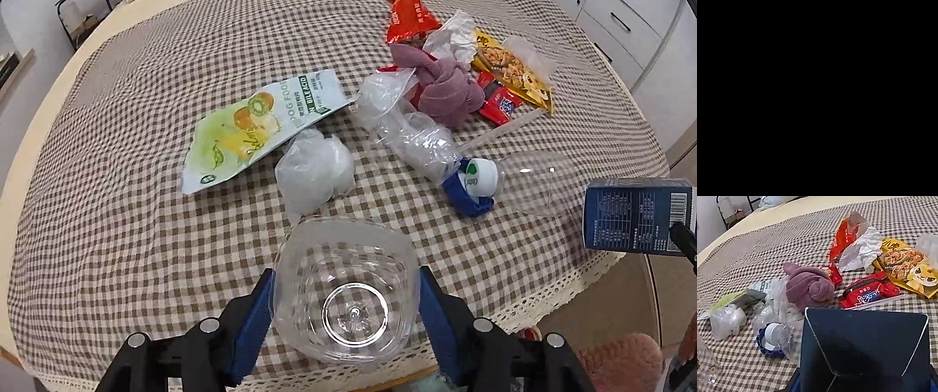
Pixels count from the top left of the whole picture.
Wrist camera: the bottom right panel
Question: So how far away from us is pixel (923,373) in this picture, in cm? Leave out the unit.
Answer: 9.5

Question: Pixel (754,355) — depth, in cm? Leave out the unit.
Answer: 34.1

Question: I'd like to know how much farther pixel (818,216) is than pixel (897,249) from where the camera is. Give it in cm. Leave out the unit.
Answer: 47.4

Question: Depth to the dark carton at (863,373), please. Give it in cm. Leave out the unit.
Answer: 9.9

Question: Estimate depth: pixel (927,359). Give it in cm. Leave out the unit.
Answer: 9.8

